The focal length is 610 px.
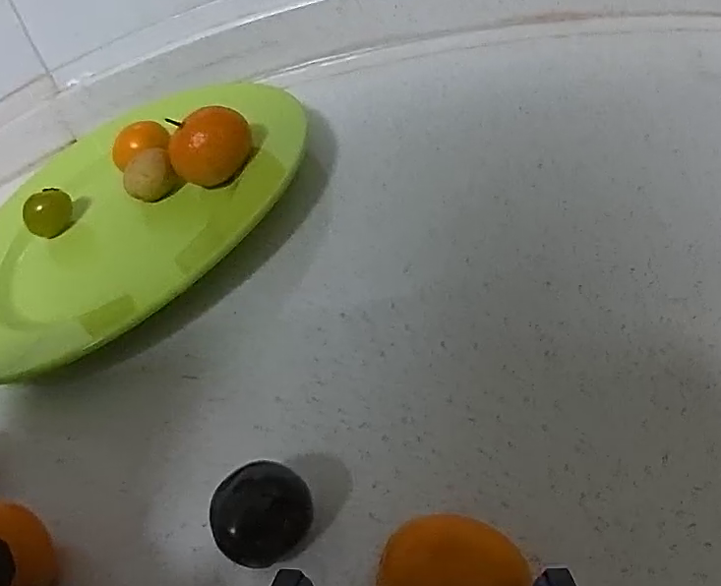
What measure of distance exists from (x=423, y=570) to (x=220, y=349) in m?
0.125

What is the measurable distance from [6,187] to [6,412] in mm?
272

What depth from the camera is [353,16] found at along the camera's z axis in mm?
368

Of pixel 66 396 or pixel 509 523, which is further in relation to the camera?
pixel 66 396

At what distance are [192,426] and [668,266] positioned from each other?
0.562 feet

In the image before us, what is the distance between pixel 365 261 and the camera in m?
0.229

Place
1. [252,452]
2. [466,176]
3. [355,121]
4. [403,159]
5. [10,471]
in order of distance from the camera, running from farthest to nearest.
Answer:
[355,121], [403,159], [466,176], [10,471], [252,452]

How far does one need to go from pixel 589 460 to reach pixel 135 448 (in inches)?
5.81

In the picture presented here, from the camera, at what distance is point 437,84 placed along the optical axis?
32.4cm

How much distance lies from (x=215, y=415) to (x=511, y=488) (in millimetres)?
100

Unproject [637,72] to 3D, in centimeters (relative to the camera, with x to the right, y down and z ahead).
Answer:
(14.6, -12.9, 29.5)

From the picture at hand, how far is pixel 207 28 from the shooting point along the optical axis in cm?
37.8

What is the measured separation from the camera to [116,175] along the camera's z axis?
33.7cm

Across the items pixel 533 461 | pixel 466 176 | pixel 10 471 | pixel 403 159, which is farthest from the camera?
pixel 403 159

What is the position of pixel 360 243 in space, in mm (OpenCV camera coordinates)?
(0, -19, 237)

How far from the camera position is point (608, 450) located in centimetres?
15.0

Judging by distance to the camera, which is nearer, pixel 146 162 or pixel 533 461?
pixel 533 461

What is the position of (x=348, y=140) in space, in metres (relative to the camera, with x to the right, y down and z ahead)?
(-0.007, -0.077, 0.300)

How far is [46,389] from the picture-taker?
231mm

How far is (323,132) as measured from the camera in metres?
0.312

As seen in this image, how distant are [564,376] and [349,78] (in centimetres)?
25.2

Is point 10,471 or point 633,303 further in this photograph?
point 10,471

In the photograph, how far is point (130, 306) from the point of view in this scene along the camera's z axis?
8.90 inches
